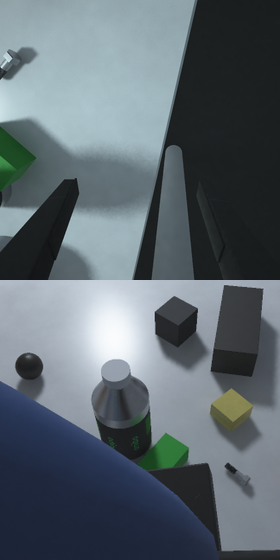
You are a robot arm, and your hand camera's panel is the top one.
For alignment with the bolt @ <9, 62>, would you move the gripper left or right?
left
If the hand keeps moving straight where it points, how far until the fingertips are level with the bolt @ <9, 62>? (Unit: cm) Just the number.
11.2
